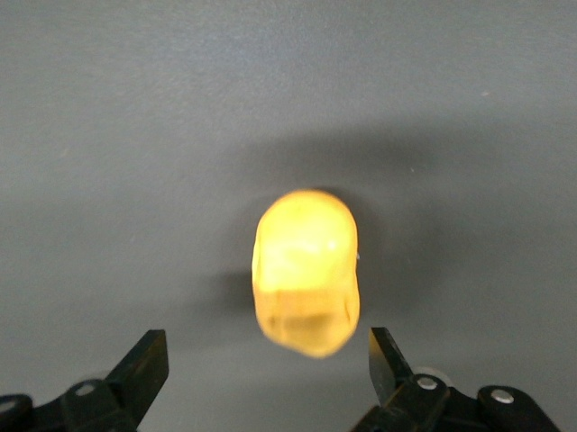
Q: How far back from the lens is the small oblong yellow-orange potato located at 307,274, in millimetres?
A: 168mm.
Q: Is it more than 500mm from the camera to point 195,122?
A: Nope.
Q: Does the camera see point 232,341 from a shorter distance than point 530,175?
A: Nope.
